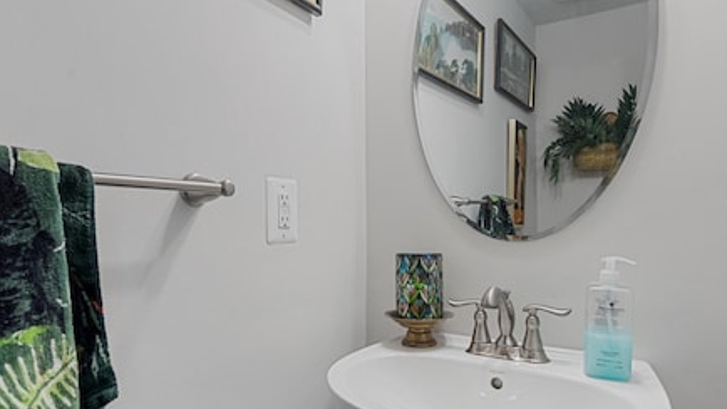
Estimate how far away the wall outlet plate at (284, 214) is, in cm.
99.4
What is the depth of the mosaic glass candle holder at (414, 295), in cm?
108.6
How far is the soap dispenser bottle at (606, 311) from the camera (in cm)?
89.3
